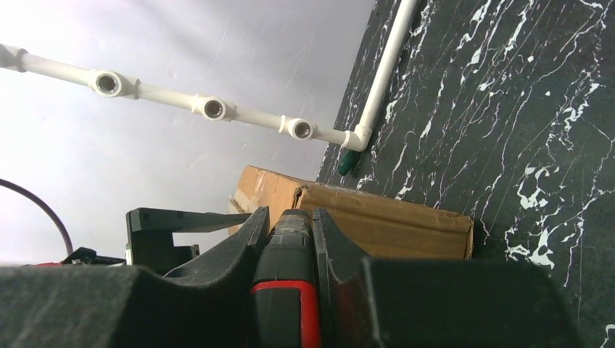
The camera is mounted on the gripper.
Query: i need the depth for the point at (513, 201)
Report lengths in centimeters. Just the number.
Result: 30.0
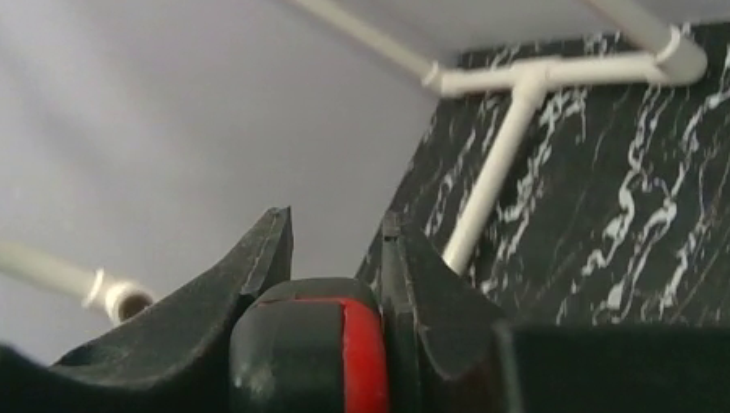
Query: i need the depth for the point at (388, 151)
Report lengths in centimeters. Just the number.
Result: 98.1
